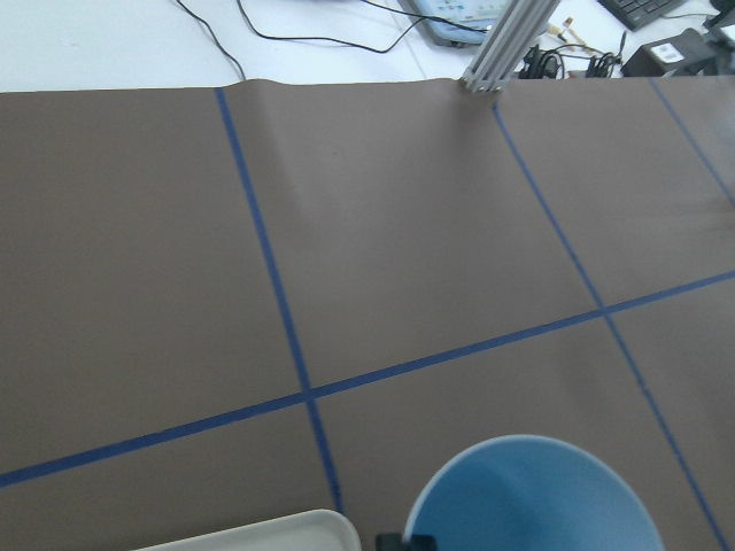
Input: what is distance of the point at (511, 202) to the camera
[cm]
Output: approximately 72.2 cm
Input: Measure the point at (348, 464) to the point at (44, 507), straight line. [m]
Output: approximately 0.244 m
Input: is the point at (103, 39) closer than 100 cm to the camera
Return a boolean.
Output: true
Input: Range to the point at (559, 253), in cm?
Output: approximately 70.6 cm
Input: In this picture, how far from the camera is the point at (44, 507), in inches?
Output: approximately 15.9 in
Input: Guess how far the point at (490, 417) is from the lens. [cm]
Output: approximately 55.9 cm
